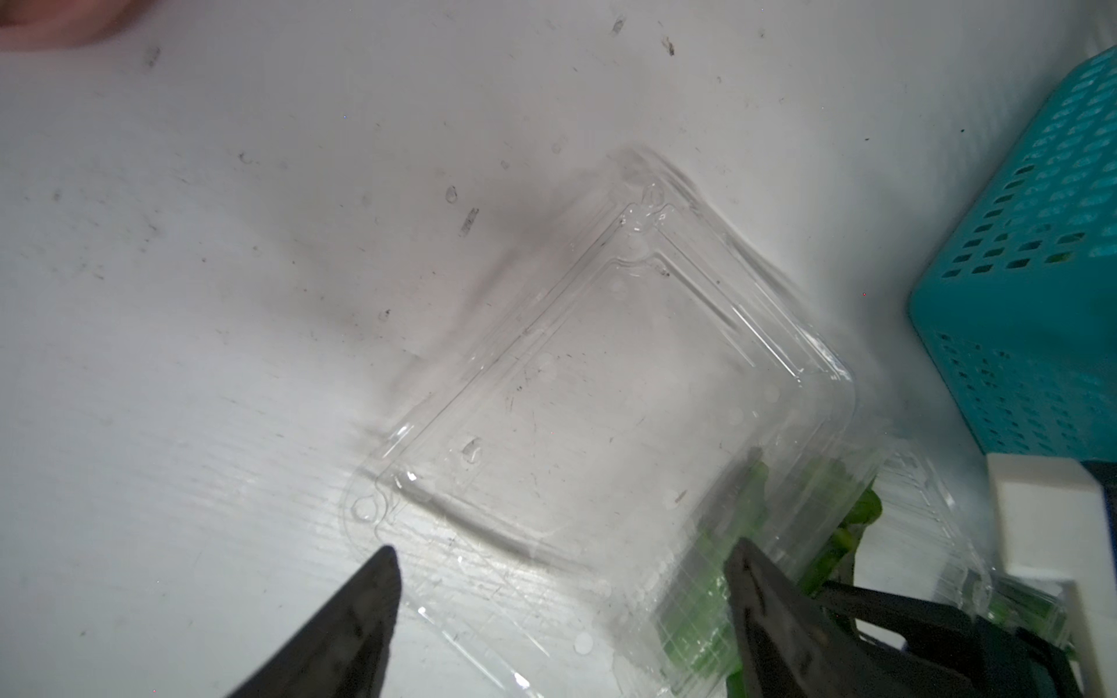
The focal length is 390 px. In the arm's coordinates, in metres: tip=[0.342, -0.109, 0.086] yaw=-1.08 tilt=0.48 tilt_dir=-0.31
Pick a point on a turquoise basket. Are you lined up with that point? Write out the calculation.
Turquoise basket: pixel (1014, 299)
Where the gripper would land: (496, 449)
Offset right in the image ≈ 0.233 m
Offset up in the image ≈ 0.055 m
Image right, in the arm's axes = (cos(yaw), sin(yaw)) = (cos(-1.08), sin(-1.08)) = (0.471, -0.882)
Image up, in the arm's axes = (-sin(yaw), cos(yaw)) = (0.882, 0.471)
Move = offset right * image right + offset up * image up = 0.233 * (0.471, -0.882) + 0.055 * (0.882, 0.471) = (0.158, -0.180) m
Goal = tip + move = (0.342, -0.109) + (0.158, -0.180) = (0.500, -0.289) m
Distance to move = sqrt(0.158^2 + (-0.180)^2) = 0.240 m
Lined up (within 0.02 m)? 0.240 >= 0.02, so no
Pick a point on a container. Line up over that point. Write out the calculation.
Container: pixel (634, 432)
Where the gripper would land: (496, 449)
Offset right in the image ≈ 0.063 m
Offset up in the image ≈ -0.001 m
Image right, in the arm's axes = (cos(yaw), sin(yaw)) = (cos(-1.08), sin(-1.08)) = (0.471, -0.882)
Image up, in the arm's axes = (-sin(yaw), cos(yaw)) = (0.882, 0.471)
Move = offset right * image right + offset up * image up = 0.063 * (0.471, -0.882) + (-0.001) * (0.882, 0.471) = (0.029, -0.056) m
Goal = tip + move = (0.342, -0.109) + (0.029, -0.056) = (0.371, -0.165) m
Distance to move = sqrt(0.029^2 + (-0.056)^2) = 0.063 m
Lined up already (within 0.02 m)? 0.063 >= 0.02, so no
